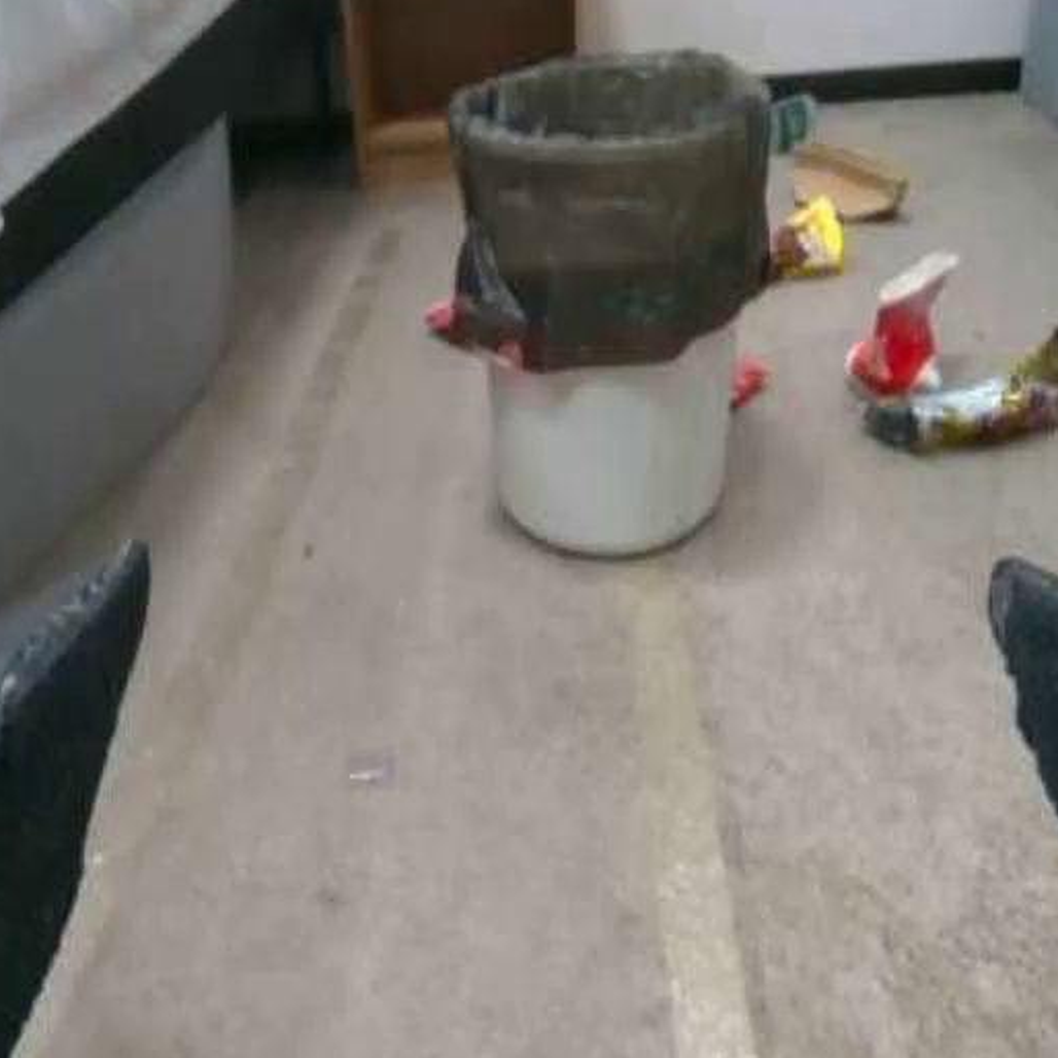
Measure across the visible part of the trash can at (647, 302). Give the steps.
Real size ≈ 22.0 cm
Edge pixels: (462, 312), (748, 298)
Size in pixels = √((748 - 462)² + (312 - 298)²) = 286 px
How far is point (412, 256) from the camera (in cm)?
147.7
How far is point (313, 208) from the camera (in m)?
1.709
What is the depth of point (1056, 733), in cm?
10.8
